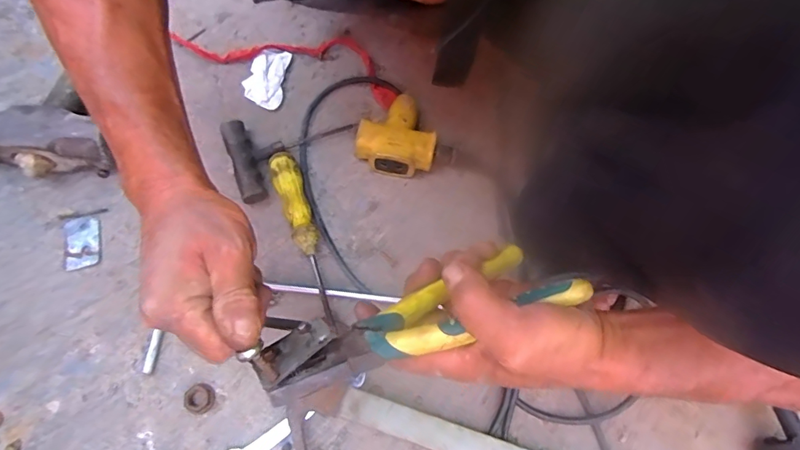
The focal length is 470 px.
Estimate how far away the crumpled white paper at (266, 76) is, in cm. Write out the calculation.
Endpoints: (273, 49), (260, 107)
True size: about 7.0 cm
Size in pixels = sqrt((273 - 260)^2 + (107 - 49)^2) = 59 px
Depth = focal length * true size / size in pixels = 470 * 7.0 / 59 = 55.8 cm
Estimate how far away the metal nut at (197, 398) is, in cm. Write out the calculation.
Endpoints: (183, 398), (215, 398)
True size: about 2.9 cm
Size in pixels = 215 - 183 = 32 px
Depth = focal length * true size / size in pixels = 470 * 2.9 / 32 = 42.6 cm
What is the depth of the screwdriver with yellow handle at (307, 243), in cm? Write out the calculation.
Endpoints: (269, 157), (336, 331)
True size: about 18.6 cm
Size in pixels = sqrt((336 - 269)^2 + (331 - 157)^2) = 186 px
Depth = focal length * true size / size in pixels = 470 * 18.6 / 186 = 47.0 cm
